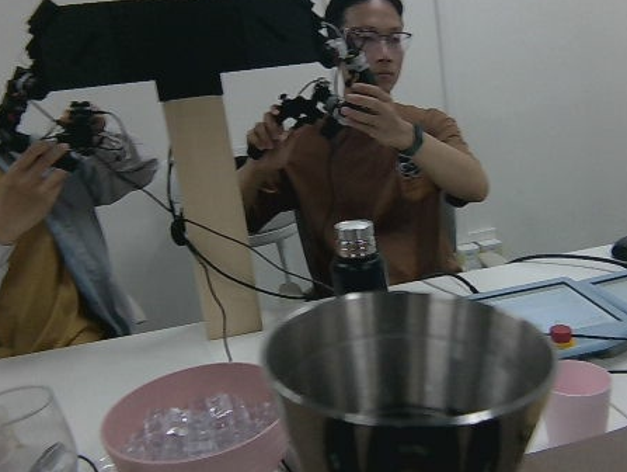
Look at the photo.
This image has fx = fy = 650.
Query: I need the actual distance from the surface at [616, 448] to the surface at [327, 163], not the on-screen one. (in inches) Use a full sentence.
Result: The 3D distance between the surface at [616, 448] and the surface at [327, 163] comes to 42.3 in.
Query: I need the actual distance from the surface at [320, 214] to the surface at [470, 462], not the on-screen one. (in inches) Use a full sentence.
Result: The 3D distance between the surface at [320, 214] and the surface at [470, 462] comes to 56.0 in.
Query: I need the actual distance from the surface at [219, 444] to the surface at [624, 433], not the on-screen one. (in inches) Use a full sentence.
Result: The 3D distance between the surface at [219, 444] and the surface at [624, 433] comes to 15.1 in.
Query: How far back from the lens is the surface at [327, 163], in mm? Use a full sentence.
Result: The estimated depth of the surface at [327, 163] from the camera is 1517 mm.
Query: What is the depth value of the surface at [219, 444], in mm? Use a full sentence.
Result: In this image, the depth of the surface at [219, 444] is roughly 679 mm.
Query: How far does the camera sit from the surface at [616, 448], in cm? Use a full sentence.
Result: From the viewpoint of this photo, the surface at [616, 448] is 51.9 cm away.
